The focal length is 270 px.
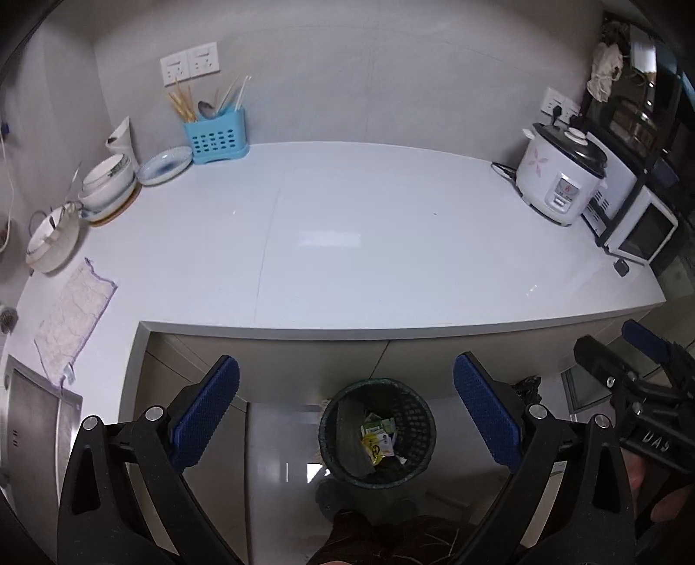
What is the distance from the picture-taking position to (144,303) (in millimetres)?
354

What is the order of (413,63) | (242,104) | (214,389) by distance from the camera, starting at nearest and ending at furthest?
(214,389) → (413,63) → (242,104)

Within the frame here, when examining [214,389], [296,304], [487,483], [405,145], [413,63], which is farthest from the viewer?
[487,483]

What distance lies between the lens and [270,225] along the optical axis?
0.462 m

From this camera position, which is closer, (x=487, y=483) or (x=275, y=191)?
(x=275, y=191)

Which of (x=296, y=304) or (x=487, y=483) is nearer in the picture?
(x=296, y=304)

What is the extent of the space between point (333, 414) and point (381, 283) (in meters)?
0.371

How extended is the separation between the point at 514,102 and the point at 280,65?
25.32 inches

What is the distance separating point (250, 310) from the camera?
36.1 centimetres

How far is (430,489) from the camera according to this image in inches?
34.27

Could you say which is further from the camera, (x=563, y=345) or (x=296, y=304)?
(x=563, y=345)

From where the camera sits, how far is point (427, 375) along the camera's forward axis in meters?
0.656

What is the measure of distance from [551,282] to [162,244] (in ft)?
2.557

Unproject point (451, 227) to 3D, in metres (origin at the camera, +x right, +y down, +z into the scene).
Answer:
(0.209, -0.115, 0.490)

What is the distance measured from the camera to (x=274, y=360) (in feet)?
1.652

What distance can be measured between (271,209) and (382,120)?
40.4 centimetres

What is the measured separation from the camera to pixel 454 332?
38.0cm

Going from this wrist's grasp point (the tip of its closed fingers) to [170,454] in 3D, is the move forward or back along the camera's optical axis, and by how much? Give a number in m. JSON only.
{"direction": "back", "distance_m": 0.078}

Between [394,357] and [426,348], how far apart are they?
2.64 inches

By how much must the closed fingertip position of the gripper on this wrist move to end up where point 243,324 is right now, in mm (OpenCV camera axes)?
(-140, 18, 219)

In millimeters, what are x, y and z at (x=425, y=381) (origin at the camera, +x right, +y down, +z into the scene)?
(229, 271, 702)

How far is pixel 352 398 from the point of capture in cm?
65.0

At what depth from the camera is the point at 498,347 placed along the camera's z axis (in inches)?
19.80

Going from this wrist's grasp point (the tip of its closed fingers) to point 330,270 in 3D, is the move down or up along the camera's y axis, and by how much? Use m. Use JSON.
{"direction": "up", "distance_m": 0.059}

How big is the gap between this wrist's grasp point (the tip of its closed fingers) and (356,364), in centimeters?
43.3

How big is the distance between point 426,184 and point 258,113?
47.4cm

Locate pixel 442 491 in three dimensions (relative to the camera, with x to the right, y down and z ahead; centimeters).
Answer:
(42.8, 90.6, 86.0)
